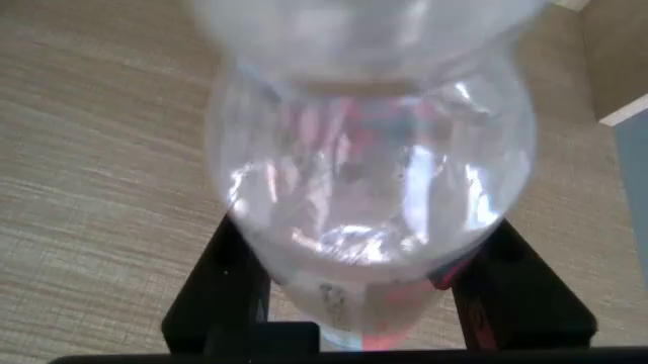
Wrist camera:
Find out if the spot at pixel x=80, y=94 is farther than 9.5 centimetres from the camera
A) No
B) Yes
B
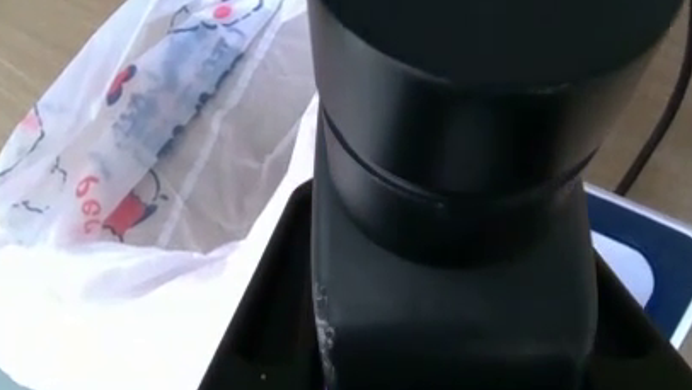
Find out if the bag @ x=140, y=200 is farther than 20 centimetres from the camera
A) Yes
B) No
A
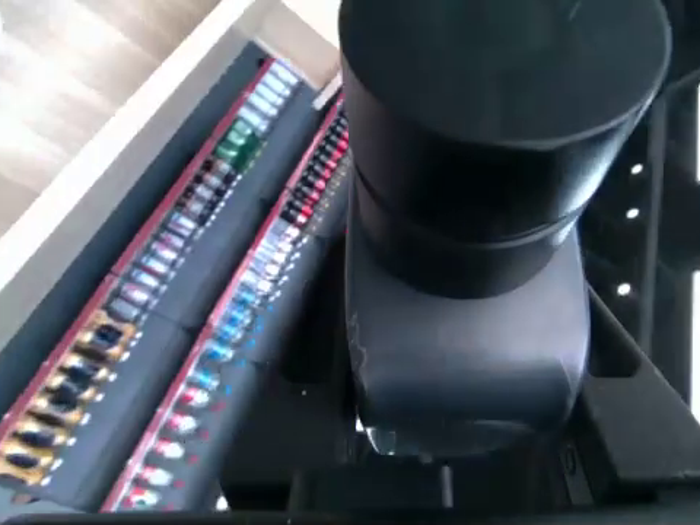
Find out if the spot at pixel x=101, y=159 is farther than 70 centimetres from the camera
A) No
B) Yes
A
